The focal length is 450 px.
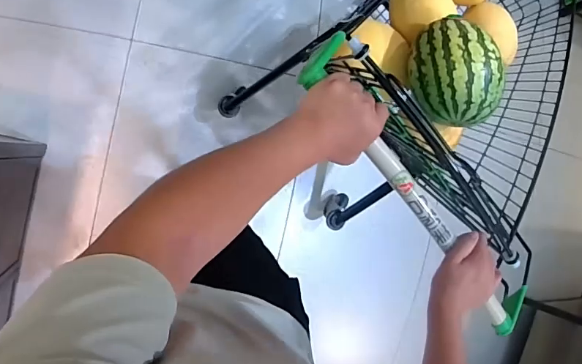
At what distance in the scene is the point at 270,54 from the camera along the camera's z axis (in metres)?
1.33

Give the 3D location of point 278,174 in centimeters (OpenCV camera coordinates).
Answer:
(-1.1, -0.7, 42.4)

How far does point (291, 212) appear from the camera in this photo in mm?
1373

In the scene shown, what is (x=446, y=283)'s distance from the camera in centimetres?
55.0

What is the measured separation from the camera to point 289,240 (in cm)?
135.6

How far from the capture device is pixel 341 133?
49.0cm

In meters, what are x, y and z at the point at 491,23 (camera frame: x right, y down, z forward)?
(0.502, -0.336, 0.949)

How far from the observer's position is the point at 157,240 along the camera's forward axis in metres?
0.31

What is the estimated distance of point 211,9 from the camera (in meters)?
1.27

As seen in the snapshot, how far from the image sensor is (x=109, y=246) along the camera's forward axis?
11.79 inches

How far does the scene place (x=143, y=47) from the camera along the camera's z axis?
1211 millimetres
